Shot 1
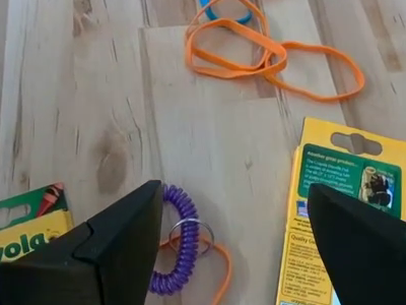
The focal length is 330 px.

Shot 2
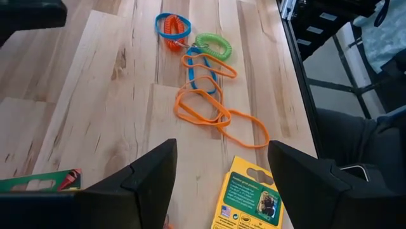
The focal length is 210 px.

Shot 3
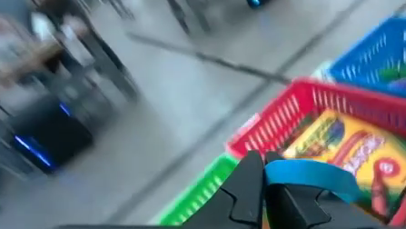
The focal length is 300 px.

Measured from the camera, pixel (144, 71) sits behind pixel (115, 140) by 0.679 meters.
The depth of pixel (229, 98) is 1.915 meters.
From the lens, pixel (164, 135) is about 1.937 meters away.
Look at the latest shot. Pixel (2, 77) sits 2.102 meters from the camera.
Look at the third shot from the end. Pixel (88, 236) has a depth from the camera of 0.070 meters.
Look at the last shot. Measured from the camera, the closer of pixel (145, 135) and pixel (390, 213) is pixel (390, 213).
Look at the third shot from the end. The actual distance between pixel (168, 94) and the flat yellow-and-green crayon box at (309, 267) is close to 0.133 meters.
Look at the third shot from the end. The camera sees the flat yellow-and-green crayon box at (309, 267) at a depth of 0.177 meters.
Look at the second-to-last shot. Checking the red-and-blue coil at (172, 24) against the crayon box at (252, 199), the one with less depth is the crayon box.
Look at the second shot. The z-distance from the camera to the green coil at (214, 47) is 0.301 meters.
